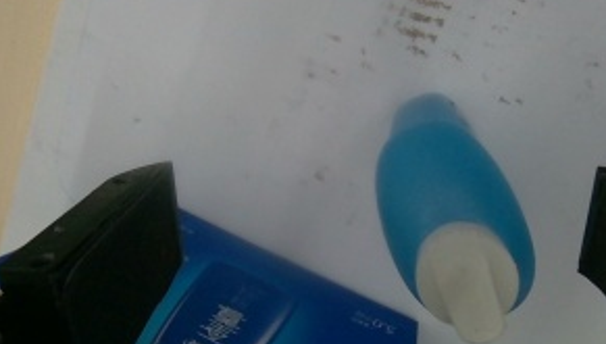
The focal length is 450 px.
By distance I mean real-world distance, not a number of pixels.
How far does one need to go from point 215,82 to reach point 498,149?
0.215 meters

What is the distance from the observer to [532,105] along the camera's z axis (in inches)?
11.87

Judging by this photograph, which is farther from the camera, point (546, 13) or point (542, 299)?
point (542, 299)

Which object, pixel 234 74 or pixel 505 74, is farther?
pixel 234 74

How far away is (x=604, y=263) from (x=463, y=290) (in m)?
0.051

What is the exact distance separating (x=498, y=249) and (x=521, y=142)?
19.4cm

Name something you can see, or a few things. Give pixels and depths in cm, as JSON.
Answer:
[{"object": "bottle", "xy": [455, 215], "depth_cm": 16.0}, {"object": "carton", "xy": [246, 330], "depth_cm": 26.6}]

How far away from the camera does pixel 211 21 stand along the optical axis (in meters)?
0.334

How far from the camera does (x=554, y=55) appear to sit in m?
0.290

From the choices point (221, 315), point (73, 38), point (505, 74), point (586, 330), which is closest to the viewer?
point (221, 315)

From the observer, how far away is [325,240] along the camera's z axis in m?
0.357

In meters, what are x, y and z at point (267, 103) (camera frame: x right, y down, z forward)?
(-0.026, -0.052, 0.341)

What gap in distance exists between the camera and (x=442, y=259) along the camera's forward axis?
0.143 m

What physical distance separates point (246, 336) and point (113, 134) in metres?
0.206

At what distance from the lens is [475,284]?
0.135m

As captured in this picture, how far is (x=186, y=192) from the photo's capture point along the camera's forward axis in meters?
0.373

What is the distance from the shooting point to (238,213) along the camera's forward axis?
0.368 meters

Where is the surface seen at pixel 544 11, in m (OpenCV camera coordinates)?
(0.161, -0.107, 0.286)
